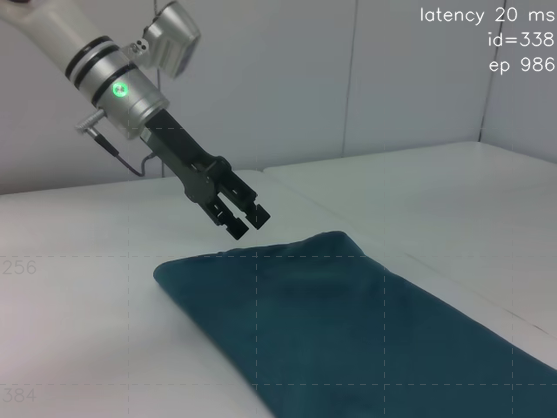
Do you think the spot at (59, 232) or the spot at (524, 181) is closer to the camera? The spot at (59, 232)
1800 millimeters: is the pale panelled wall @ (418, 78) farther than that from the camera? No
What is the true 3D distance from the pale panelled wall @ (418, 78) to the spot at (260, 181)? 453 millimeters
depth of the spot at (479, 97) 1239 millimeters
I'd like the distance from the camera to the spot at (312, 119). 1063 millimeters
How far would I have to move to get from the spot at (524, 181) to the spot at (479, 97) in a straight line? 321 millimeters
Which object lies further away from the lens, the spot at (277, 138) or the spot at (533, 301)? The spot at (277, 138)
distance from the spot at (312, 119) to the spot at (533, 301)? 603 millimeters
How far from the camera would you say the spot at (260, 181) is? 943 millimeters
